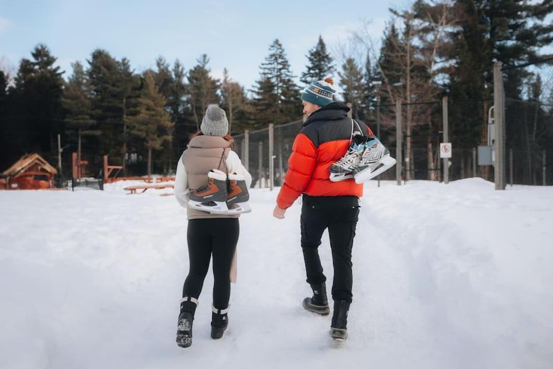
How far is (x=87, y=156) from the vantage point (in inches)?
1694

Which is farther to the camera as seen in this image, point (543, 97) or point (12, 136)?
point (12, 136)

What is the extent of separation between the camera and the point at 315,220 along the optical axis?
306 centimetres

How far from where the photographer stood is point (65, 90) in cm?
4577

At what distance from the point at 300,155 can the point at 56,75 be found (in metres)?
57.0

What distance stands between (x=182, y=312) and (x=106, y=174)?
26757 mm

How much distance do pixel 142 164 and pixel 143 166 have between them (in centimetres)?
26

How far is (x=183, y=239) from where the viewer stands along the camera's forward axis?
614cm

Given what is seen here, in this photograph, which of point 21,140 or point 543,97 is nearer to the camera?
point 543,97

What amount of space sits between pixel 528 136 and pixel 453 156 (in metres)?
12.1

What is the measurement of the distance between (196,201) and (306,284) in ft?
5.80

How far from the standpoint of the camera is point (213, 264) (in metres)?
3.06

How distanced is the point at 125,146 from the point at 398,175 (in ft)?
121

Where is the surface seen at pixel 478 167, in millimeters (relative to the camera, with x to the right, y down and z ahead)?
(10362, -872, 21994)

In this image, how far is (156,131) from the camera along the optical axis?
44.1 meters

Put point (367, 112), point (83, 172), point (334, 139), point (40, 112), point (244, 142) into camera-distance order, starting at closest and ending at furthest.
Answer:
1. point (334, 139)
2. point (244, 142)
3. point (367, 112)
4. point (83, 172)
5. point (40, 112)

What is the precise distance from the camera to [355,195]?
9.82 ft

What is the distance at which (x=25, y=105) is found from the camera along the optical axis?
151 feet

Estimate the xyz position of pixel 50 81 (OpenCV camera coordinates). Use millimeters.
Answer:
(-25538, -11582, 49136)

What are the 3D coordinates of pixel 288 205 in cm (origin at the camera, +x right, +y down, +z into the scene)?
(9, 15, 309)

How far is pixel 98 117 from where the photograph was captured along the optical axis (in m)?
46.3

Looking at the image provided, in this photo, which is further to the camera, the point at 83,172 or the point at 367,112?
the point at 83,172

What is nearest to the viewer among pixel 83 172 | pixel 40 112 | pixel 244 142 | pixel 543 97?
pixel 543 97
